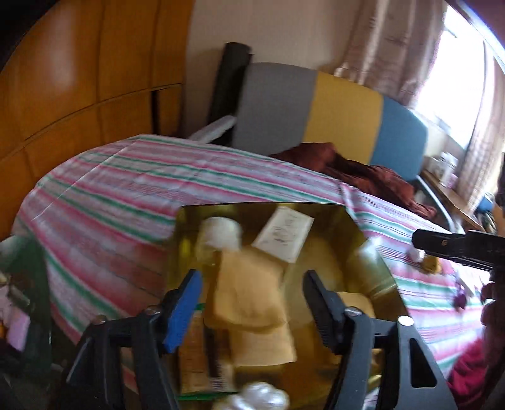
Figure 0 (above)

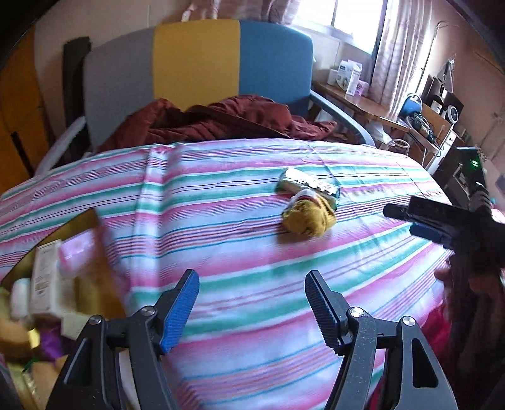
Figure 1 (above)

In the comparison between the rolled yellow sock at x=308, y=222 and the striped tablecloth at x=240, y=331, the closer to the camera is the striped tablecloth.
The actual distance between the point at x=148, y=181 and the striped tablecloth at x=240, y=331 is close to 27.0 centimetres.
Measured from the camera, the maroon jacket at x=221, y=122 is 45.1 centimetres away.
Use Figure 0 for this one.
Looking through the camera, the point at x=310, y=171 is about 51.9 centimetres away.
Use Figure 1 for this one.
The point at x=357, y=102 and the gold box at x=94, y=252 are 124.0 centimetres apart.
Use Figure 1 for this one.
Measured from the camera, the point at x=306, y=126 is 52.4 centimetres away.
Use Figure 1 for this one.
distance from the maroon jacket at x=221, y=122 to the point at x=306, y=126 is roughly 25.9 centimetres
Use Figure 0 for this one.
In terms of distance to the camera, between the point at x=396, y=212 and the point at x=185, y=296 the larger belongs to the point at x=396, y=212.
